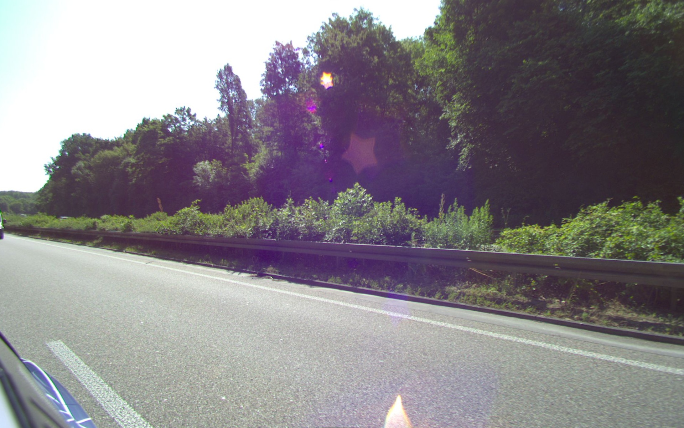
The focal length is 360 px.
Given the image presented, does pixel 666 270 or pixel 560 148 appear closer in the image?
pixel 666 270

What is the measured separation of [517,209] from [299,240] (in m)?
17.1

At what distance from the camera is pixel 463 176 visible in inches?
950

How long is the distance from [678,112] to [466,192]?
1059 centimetres

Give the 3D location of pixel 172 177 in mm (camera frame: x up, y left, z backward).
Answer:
(5238, 24663, -53466)

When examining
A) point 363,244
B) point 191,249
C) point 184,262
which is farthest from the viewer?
point 191,249

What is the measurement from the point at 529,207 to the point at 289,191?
21.1 m

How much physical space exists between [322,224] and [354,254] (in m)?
1.63

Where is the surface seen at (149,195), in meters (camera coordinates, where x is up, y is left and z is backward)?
(2.46, 28.26, -53.59)

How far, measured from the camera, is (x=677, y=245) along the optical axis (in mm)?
4807

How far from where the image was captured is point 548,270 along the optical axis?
532 centimetres

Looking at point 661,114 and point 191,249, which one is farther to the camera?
point 661,114

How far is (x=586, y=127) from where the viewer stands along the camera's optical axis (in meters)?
19.8

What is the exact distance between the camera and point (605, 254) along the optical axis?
5.32 meters

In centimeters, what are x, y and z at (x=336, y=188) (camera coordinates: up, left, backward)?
(205, -2, -3020)

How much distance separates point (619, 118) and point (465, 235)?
56.1 feet

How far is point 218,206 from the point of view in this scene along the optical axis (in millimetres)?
44155

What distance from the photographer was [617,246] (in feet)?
17.1

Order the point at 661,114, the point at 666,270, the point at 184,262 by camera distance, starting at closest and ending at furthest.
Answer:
the point at 666,270 < the point at 184,262 < the point at 661,114

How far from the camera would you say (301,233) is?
929 cm

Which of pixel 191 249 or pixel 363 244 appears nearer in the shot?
pixel 363 244

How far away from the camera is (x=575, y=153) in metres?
17.1

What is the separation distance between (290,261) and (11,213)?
64.3 meters
